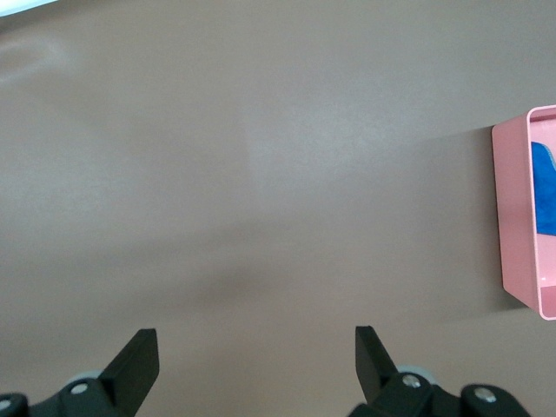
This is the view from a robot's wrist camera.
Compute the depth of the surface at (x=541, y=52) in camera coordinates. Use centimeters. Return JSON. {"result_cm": 57}
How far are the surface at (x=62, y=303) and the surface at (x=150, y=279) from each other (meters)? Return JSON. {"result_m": 0.18}
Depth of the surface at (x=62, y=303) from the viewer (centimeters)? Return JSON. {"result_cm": 63}
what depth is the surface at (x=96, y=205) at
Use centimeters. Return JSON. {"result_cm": 61}
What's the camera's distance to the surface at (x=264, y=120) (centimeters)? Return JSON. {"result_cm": 59}
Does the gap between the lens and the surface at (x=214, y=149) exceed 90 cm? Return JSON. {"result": false}
